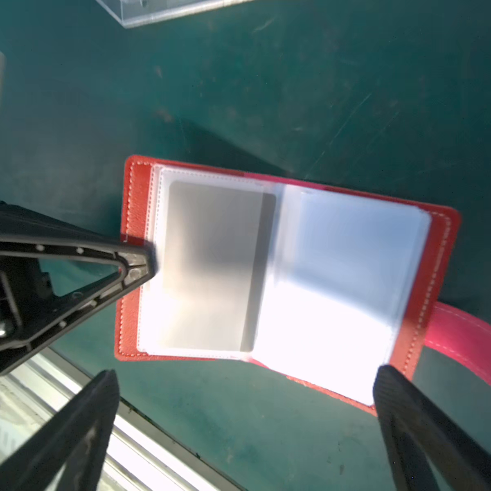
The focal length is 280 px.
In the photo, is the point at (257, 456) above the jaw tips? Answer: no
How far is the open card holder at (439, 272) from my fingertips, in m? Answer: roughly 0.102 meters
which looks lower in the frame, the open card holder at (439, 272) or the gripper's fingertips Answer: the gripper's fingertips
